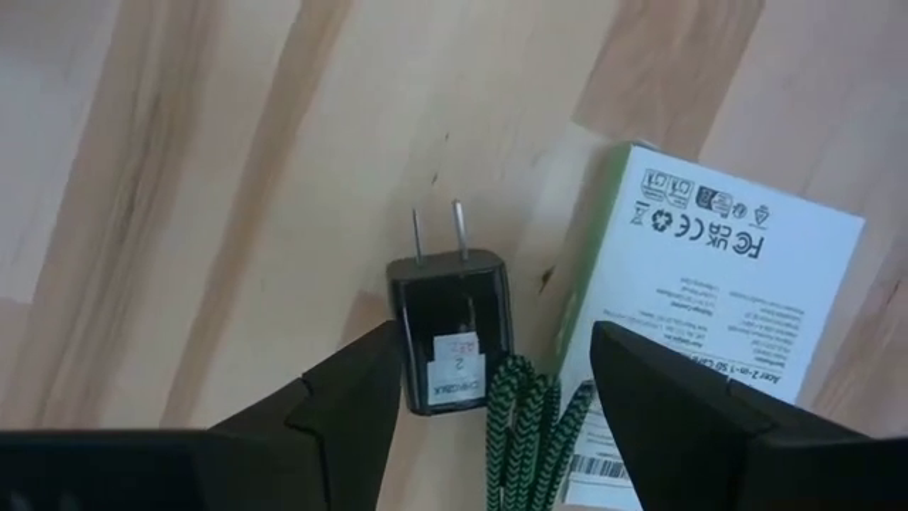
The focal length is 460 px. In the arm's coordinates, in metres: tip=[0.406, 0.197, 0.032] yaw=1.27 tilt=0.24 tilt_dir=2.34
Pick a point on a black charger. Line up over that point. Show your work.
Black charger: pixel (450, 330)
Going straight down, the gripper lands at: (491, 321)
Offset right in the image ≈ -0.011 m
Offset up in the image ≈ -0.002 m
Image right, in the arm's axes = (cos(yaw), sin(yaw)) = (cos(1.27), sin(1.27)) = (0.296, 0.955)
Image up, in the arm's axes = (-sin(yaw), cos(yaw)) = (-0.955, 0.296)
Move = offset right * image right + offset up * image up = -0.011 * (0.296, 0.955) + (-0.002) * (-0.955, 0.296) = (-0.001, -0.011) m
Target = tip + move = (0.406, 0.197) + (-0.001, -0.011) = (0.405, 0.186) m
Distance to move = sqrt((-0.001)^2 + (-0.011)^2) = 0.011 m
Lined up to begin with (within 0.02 m)? 0.011 < 0.02, so yes
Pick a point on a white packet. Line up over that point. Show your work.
White packet: pixel (704, 307)
Going straight down, the gripper lands at: (491, 321)
Offset right in the image ≈ 0.072 m
Offset up in the image ≈ -0.004 m
Image right, in the arm's axes = (cos(yaw), sin(yaw)) = (cos(1.27), sin(1.27)) = (0.296, 0.955)
Image up, in the arm's axes = (-sin(yaw), cos(yaw)) = (-0.955, 0.296)
Move = offset right * image right + offset up * image up = 0.072 * (0.296, 0.955) + (-0.004) * (-0.955, 0.296) = (0.025, 0.068) m
Target = tip + move = (0.406, 0.197) + (0.025, 0.068) = (0.431, 0.265) m
Distance to move = sqrt(0.025^2 + 0.068^2) = 0.072 m
Lined up to begin with (within 0.02 m)? 0.072 >= 0.02, so no
